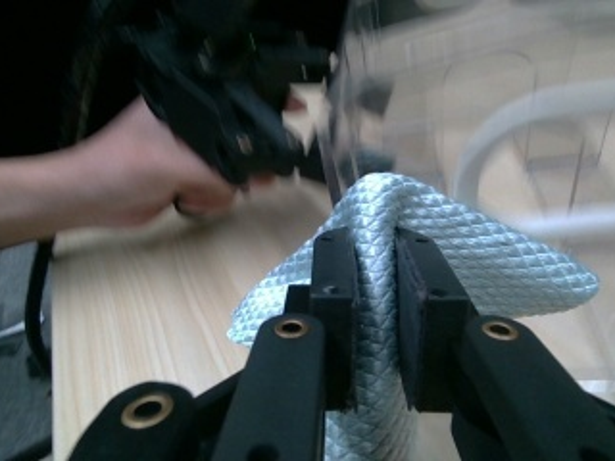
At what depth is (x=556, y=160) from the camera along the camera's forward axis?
11.15 inches

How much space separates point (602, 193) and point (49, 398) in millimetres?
1156

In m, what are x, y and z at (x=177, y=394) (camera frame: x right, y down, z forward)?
(-0.018, 0.023, 0.058)

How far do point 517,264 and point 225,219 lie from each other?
0.228 meters

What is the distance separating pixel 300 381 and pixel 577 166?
293 millimetres

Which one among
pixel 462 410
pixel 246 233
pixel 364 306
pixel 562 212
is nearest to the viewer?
pixel 462 410

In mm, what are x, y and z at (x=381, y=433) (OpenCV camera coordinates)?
(15, 41, 83)

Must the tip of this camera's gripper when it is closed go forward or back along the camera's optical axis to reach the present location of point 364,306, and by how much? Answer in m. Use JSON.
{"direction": "back", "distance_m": 0.023}

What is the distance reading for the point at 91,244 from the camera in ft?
1.020

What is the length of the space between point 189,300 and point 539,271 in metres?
0.196

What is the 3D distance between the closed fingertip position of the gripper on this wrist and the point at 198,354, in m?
0.142

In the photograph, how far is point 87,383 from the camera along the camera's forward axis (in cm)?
22.0

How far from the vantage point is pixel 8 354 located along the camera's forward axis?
3.672 feet

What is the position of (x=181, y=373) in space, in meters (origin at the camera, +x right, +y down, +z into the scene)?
(-0.063, 0.072, 0.213)

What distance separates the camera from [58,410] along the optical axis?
0.693ft

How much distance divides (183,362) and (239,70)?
15.0 cm

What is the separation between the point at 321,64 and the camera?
0.236m

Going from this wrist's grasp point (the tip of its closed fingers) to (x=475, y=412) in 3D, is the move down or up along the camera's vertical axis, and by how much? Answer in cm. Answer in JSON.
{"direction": "down", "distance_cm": 2.1}

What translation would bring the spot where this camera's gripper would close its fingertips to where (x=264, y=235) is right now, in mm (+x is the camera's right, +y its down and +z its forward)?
(-43, -3, 170)

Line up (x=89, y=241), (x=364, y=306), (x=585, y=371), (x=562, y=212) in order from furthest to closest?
1. (x=89, y=241)
2. (x=562, y=212)
3. (x=585, y=371)
4. (x=364, y=306)

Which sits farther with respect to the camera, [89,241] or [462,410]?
[89,241]

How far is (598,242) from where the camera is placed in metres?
0.222

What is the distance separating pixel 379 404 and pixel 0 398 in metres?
1.243

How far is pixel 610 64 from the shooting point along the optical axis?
1.222 ft

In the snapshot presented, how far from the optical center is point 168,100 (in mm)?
187

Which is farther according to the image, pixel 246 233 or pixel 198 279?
pixel 246 233

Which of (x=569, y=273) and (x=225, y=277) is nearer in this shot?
(x=569, y=273)
